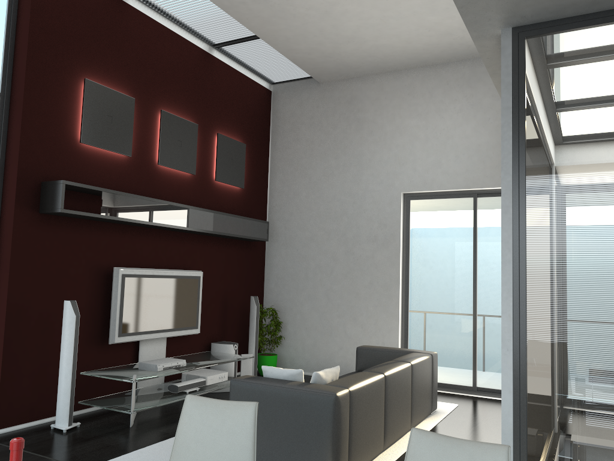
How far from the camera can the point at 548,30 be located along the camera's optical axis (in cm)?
253

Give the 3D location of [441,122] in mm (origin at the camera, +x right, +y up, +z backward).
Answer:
(1862, 1496, -7390)

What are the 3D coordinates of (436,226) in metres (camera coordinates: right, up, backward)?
(1.80, 0.05, -7.38)

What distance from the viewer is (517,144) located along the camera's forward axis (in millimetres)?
2545

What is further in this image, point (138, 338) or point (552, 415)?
point (138, 338)

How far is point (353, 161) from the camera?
7.96m

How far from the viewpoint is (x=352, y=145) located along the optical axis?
8003mm

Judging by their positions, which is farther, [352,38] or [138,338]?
[352,38]

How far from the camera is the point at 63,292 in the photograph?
5281mm

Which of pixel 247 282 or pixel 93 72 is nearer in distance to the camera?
pixel 93 72

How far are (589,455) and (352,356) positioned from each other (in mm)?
5491

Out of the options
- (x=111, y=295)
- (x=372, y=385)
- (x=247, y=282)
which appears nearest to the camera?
(x=372, y=385)

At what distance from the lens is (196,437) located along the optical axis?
80.7 inches

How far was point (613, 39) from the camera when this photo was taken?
2396mm

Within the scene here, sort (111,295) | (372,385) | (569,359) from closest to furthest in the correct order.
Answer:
(569,359) → (372,385) → (111,295)

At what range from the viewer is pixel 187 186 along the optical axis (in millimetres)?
6931

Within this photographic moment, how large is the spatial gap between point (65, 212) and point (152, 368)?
1.82 m

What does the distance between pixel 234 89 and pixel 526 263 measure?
6.20 meters

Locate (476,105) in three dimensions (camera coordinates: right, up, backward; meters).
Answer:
(2.29, 1.69, -7.18)

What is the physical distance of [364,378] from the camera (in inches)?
166

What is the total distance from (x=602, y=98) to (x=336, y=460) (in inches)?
108

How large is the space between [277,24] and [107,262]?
3445 millimetres

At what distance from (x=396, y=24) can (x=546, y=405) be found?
202 inches
